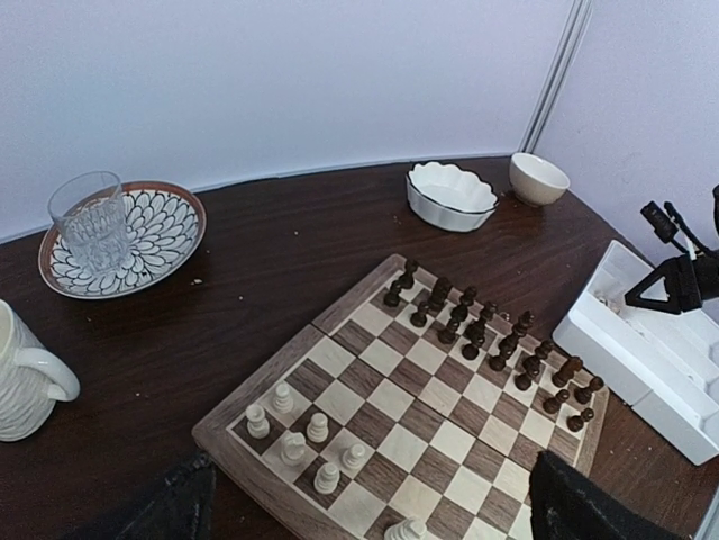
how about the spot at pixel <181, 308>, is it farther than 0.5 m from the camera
nope
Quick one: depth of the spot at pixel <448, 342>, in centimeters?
34.7 cm
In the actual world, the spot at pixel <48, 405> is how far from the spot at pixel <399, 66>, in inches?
25.2 in
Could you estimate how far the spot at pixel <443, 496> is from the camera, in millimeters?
245 mm
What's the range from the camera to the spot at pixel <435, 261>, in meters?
0.470 m
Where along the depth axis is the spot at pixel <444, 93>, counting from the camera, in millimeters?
628 mm
